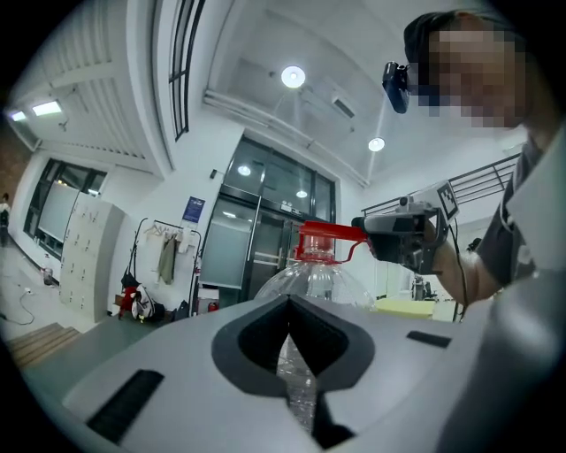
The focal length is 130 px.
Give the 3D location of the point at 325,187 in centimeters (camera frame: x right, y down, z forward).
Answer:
(144.6, -154.6, 471.4)

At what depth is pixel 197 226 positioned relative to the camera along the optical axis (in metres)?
2.142

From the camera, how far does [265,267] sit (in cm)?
296.5

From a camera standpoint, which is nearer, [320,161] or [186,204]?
[186,204]

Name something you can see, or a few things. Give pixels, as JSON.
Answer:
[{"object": "jug", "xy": [314, 280]}]

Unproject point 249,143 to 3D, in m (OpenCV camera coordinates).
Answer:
(-1.073, -2.491, 3.455)

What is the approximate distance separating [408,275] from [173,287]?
6.564 m

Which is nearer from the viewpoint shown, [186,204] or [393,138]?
[186,204]

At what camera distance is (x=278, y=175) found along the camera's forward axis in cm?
370.9

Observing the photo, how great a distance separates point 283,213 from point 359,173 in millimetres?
3682

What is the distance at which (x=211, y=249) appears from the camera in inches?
98.66

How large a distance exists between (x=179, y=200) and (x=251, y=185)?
1712mm

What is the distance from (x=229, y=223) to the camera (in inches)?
110.04

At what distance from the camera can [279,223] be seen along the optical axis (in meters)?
3.346

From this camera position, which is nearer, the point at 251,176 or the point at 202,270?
the point at 202,270

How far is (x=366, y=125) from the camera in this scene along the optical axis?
285.8 cm

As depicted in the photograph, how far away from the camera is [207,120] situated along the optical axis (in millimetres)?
2526

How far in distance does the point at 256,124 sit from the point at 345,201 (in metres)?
3.795
